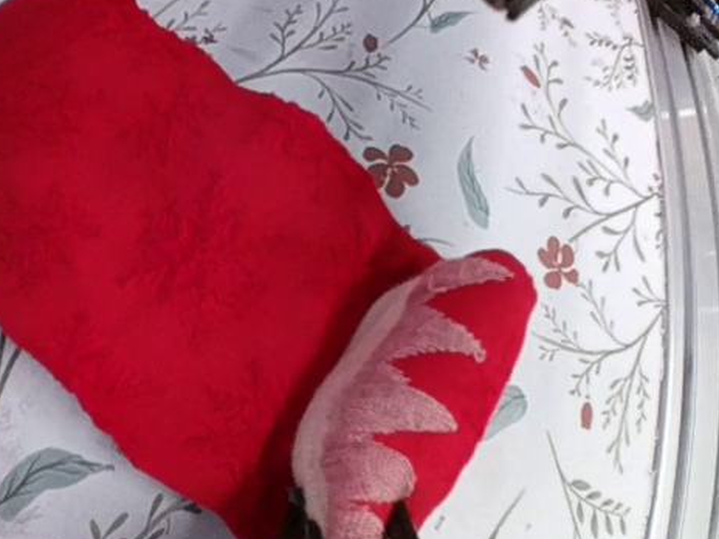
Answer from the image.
Pixel [82, 332] appears at a camera distance of 9.2 centimeters.
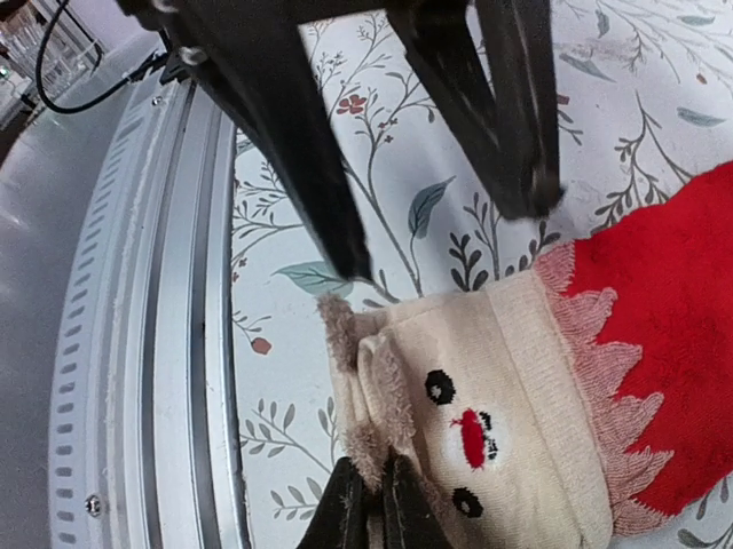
Pixel [192, 511] appears at a camera distance of 11.1 centimeters.
